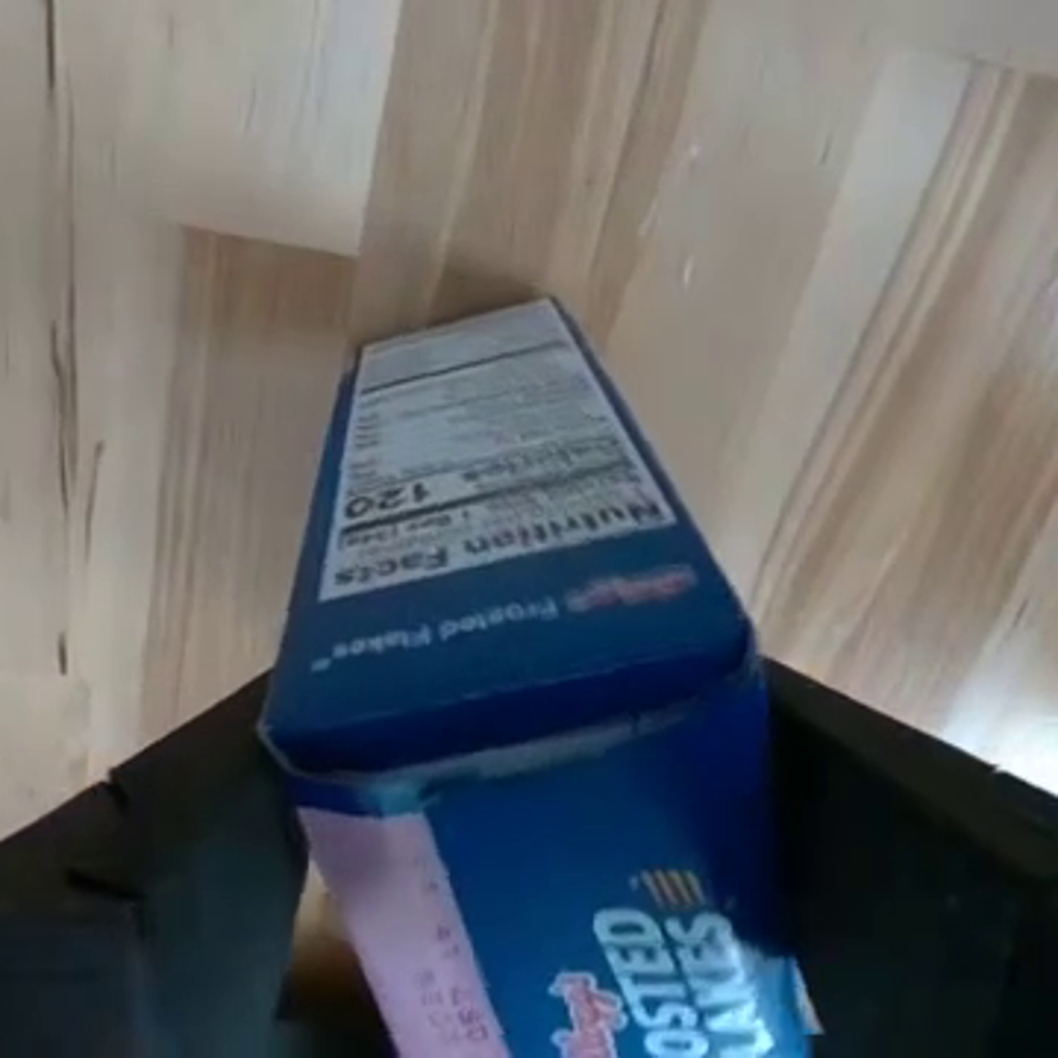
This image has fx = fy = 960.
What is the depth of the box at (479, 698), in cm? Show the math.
True size ≈ 4.1 cm
Endpoints: (267, 723), (760, 667)
Apparent size = sqrt((760 - 267)^2 + (723 - 667)^2) = 496 px
Depth = focal length * true size / apparent size = 960 * 4.1 / 496 = 7.9 cm
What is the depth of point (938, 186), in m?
0.18
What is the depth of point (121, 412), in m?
0.19
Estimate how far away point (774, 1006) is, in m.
0.09
